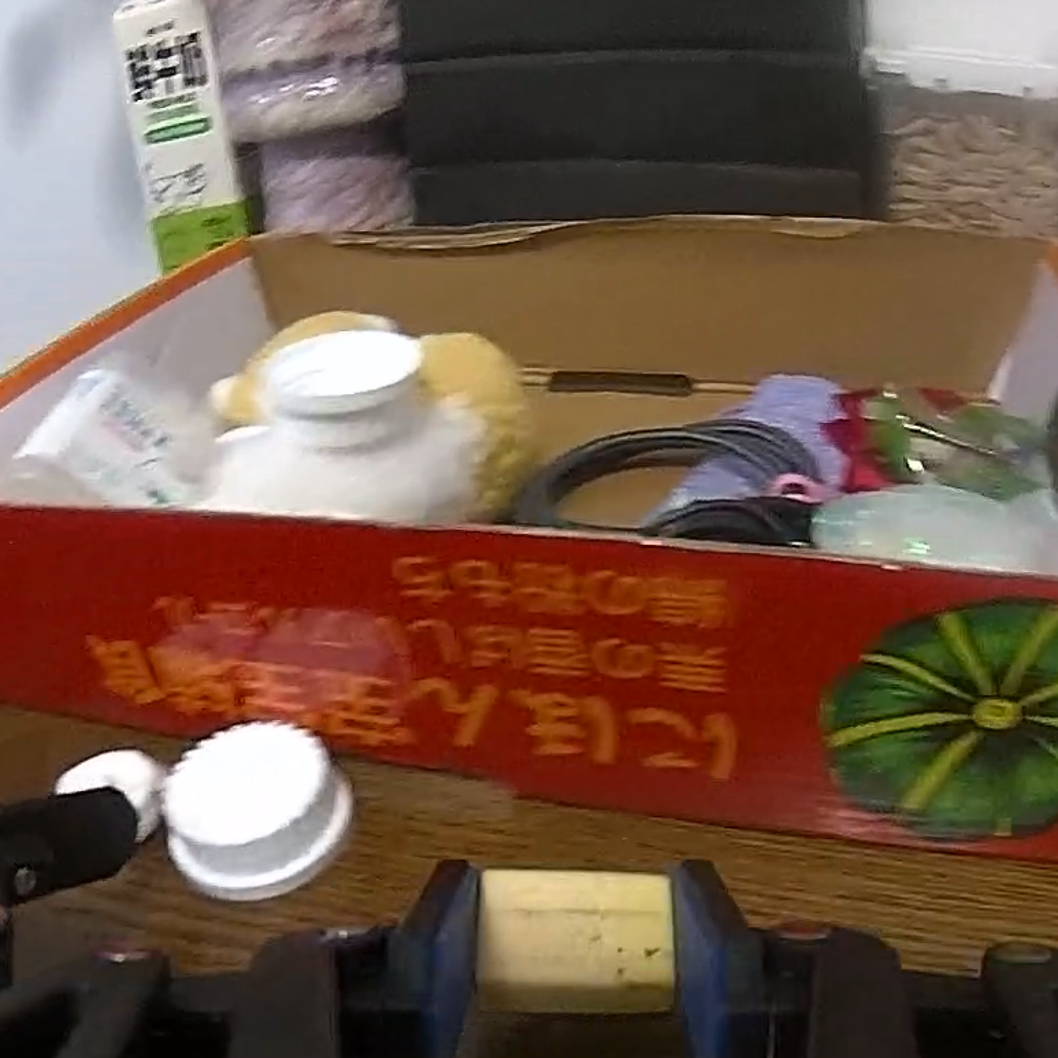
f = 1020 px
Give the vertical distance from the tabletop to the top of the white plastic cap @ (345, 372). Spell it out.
Eight centimetres
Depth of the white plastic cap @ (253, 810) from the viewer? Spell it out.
Twenty centimetres
